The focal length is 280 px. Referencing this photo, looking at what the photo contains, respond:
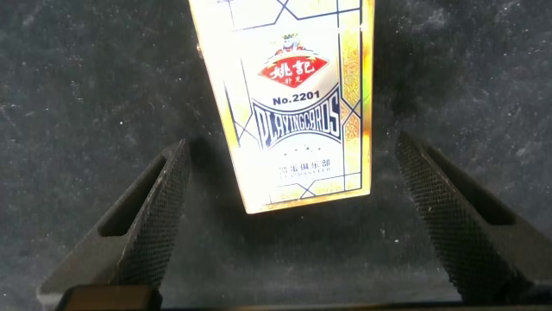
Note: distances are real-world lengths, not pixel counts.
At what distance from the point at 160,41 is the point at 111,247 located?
0.076 metres

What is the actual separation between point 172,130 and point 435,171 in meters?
0.105

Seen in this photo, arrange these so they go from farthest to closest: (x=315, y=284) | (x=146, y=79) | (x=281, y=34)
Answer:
(x=315, y=284), (x=146, y=79), (x=281, y=34)

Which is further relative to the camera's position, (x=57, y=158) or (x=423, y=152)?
(x=57, y=158)

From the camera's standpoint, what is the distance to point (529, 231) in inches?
2.84

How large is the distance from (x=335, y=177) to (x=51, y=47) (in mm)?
125

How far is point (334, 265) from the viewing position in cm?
17.3

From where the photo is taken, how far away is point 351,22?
0.093 m

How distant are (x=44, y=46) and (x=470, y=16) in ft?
0.548

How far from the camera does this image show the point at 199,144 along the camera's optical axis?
0.129 m

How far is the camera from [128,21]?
0.103 m

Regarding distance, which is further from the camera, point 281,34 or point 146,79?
point 146,79

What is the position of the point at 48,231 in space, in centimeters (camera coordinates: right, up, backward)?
(-11.8, -4.1, -14.6)

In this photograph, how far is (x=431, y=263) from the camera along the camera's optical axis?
17.9 centimetres

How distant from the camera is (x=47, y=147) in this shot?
125 mm

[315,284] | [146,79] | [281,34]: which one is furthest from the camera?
[315,284]

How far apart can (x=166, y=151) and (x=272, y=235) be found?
8.0 centimetres

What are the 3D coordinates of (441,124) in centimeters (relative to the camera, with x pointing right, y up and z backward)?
(8.2, 1.4, -13.2)

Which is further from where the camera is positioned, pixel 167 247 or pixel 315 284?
pixel 315 284

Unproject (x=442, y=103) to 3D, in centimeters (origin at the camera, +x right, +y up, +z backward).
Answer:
(7.9, 2.4, -12.7)

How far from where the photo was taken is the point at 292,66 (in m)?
0.099

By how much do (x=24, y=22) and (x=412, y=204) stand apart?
194mm

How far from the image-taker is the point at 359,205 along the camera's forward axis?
0.152 m
